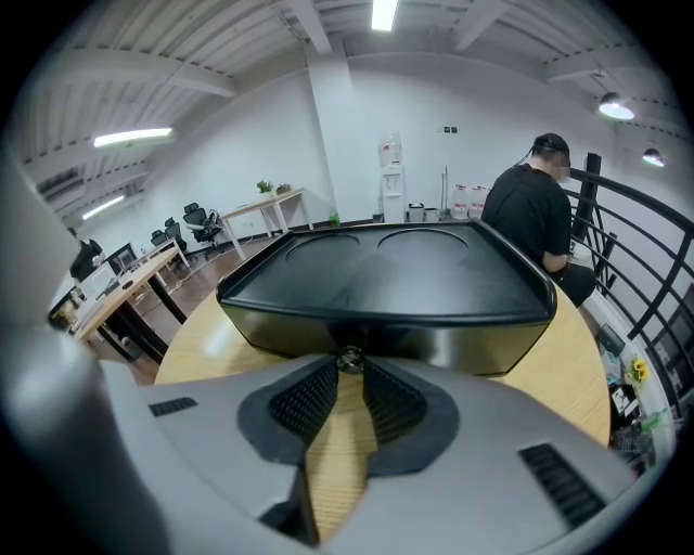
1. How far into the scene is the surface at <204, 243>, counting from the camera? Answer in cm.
313.8
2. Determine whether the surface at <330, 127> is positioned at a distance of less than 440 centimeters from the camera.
yes
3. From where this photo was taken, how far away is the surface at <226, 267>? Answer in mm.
2237
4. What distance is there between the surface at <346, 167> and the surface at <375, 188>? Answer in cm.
53.9
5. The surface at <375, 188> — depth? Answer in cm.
231.6
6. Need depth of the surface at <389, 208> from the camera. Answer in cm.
223.5
